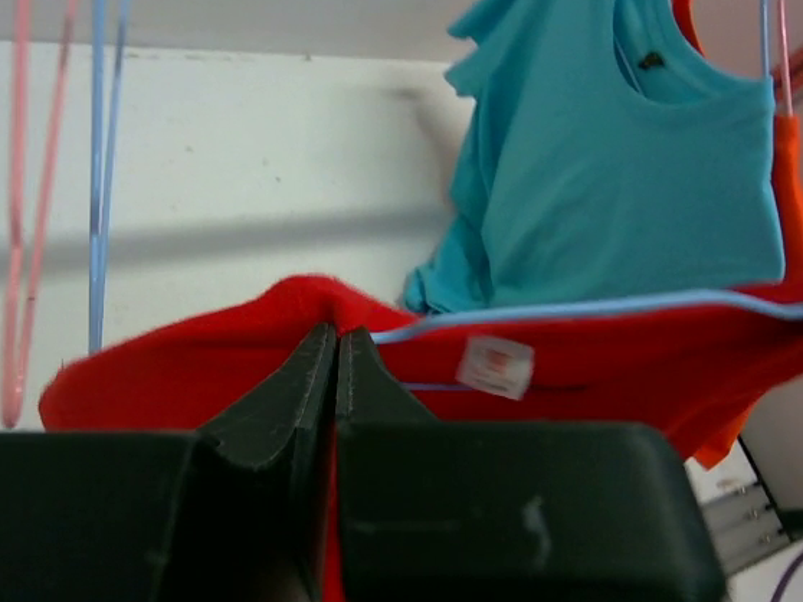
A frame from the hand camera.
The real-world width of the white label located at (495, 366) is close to 29mm.
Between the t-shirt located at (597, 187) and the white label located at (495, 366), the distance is 363mm.
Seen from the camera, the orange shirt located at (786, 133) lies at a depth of 386mm.
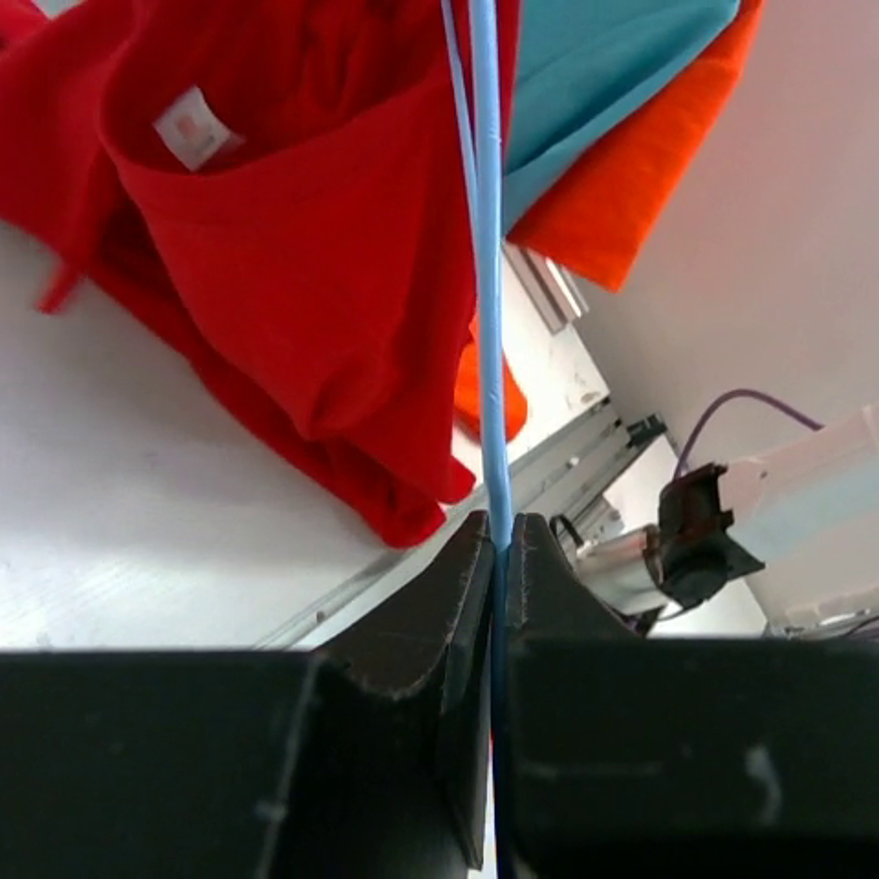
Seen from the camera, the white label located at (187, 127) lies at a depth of 312mm.
